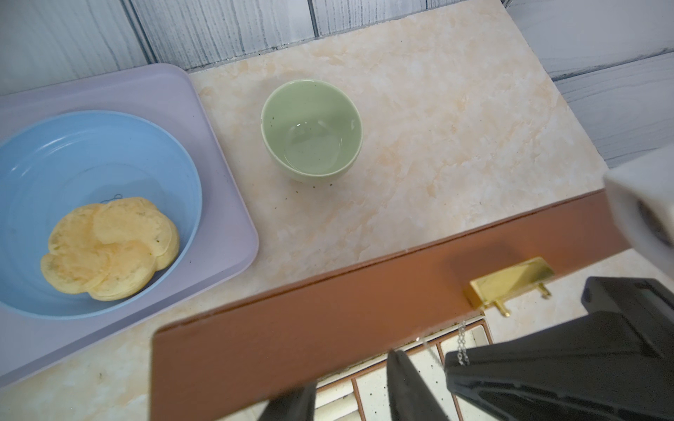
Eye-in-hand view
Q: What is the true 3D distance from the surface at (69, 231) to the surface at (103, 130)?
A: Approximately 0.109m
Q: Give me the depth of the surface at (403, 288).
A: Approximately 0.080m
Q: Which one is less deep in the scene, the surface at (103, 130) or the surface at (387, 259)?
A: The surface at (387, 259)
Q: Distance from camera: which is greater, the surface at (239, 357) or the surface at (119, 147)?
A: The surface at (119, 147)
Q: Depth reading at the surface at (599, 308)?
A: Approximately 0.115m
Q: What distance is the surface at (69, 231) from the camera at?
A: Approximately 0.204m
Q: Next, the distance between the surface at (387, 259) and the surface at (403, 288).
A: Approximately 0.011m
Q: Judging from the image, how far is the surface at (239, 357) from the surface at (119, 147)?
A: Approximately 0.302m
